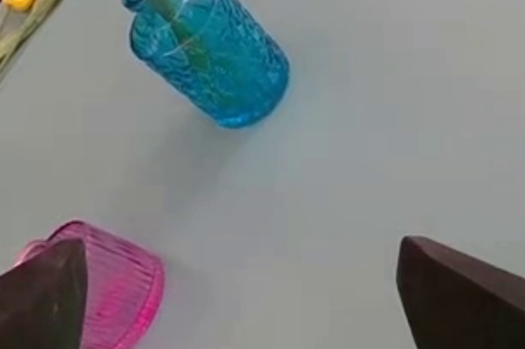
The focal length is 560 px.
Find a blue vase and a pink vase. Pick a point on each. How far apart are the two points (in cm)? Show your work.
Blue vase: at (200, 42), depth ≈ 30.7 cm
Pink vase: at (124, 267), depth ≈ 31.9 cm
Offset across the image ≈ 13.3 cm
Depth offset = 31.9 − 30.7 = 1.2 cm
Distance = √(offset across the image² + depth offset²) = √(13.3² + 1.2²) = 13.4 cm
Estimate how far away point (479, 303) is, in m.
0.080
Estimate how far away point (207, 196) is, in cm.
35.5
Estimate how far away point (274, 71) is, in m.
0.343
